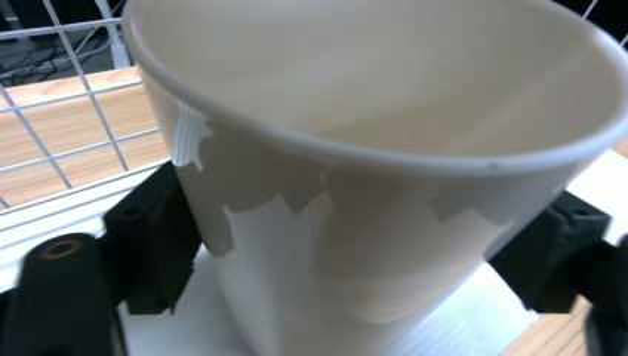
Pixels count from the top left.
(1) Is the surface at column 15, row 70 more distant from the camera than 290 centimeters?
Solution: no
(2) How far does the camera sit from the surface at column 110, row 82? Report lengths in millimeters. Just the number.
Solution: 246
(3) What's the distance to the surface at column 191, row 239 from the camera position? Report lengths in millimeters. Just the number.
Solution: 83
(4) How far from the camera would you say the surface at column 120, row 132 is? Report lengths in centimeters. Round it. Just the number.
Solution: 21
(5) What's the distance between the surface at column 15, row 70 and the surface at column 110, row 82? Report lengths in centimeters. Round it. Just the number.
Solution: 167
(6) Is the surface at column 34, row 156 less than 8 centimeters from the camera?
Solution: no
